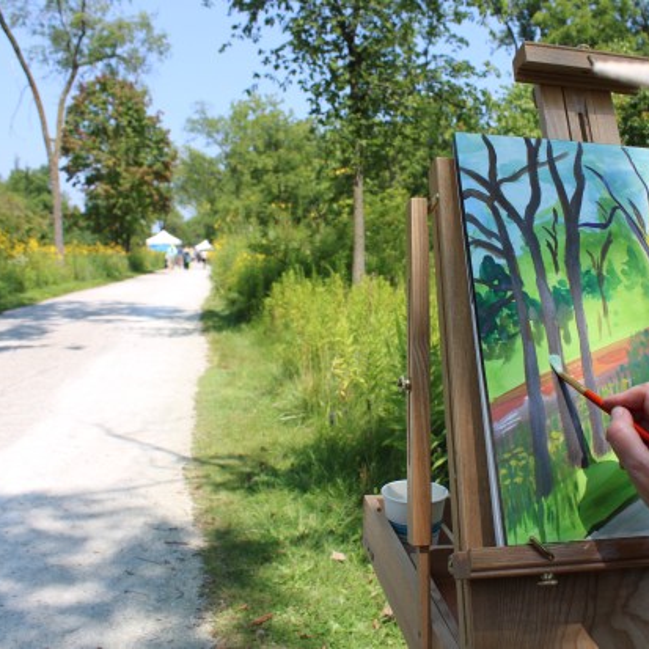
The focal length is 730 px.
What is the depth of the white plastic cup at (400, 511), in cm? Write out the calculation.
Edge pixels: (380, 493), (449, 493)
Real span ≈ 20.5 cm
Apparent span = 449 - 380 = 69 px
Depth = focal length · real span / apparent span = 730 · 20.5 / 69 = 216.9 cm
